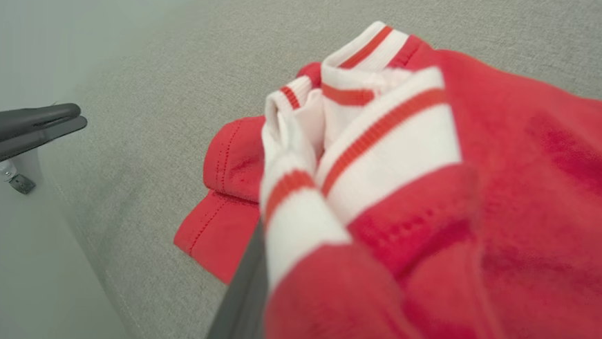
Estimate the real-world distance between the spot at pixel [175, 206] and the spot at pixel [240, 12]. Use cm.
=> Roughly 25.9 cm
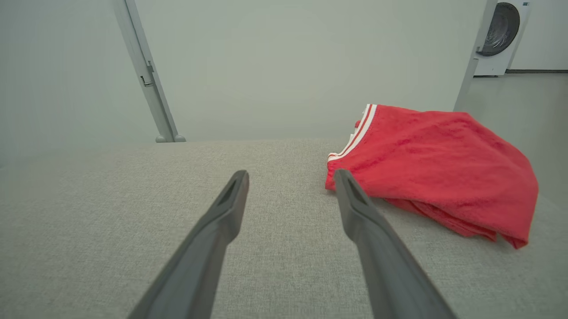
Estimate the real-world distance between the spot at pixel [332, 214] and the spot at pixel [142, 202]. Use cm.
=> Roughly 23.6 cm
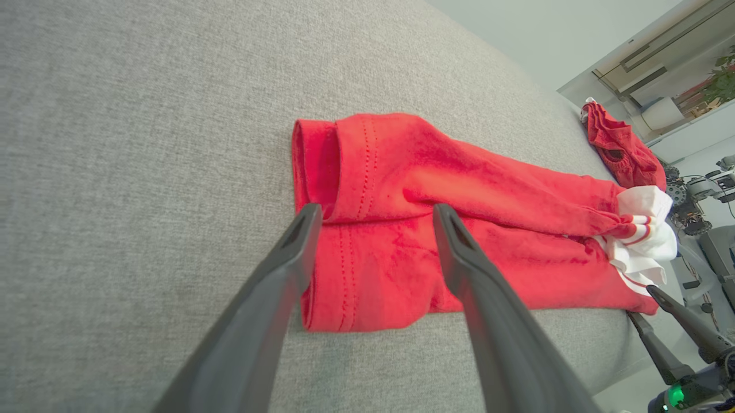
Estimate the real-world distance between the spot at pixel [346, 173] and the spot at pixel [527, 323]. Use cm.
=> Roughly 7.9 cm
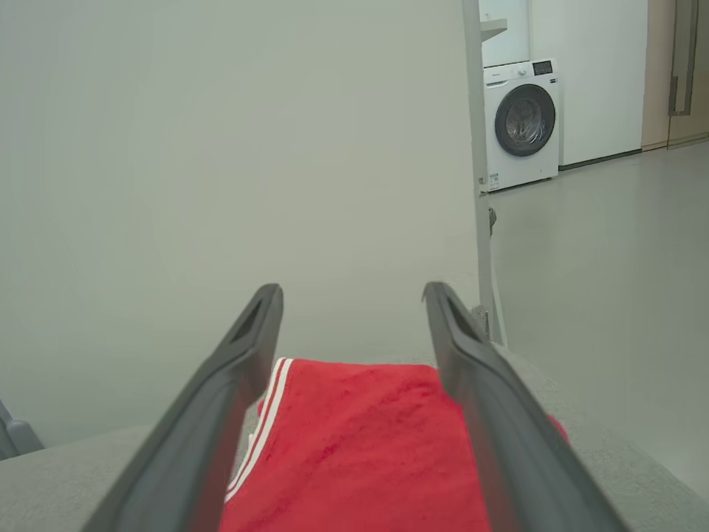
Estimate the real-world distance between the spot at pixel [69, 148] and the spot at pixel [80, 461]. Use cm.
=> Roughly 42.3 cm
